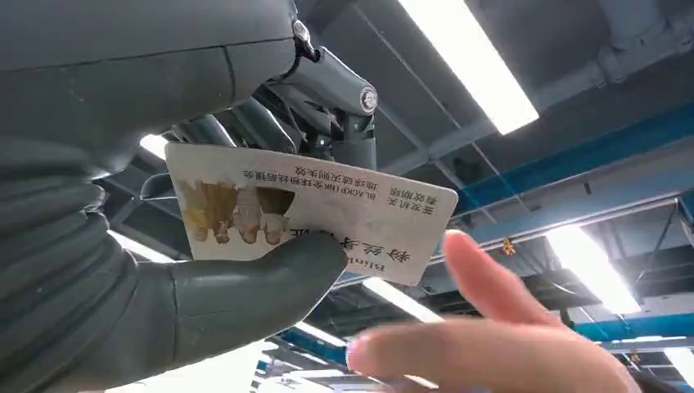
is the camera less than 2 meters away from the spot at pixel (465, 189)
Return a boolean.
False
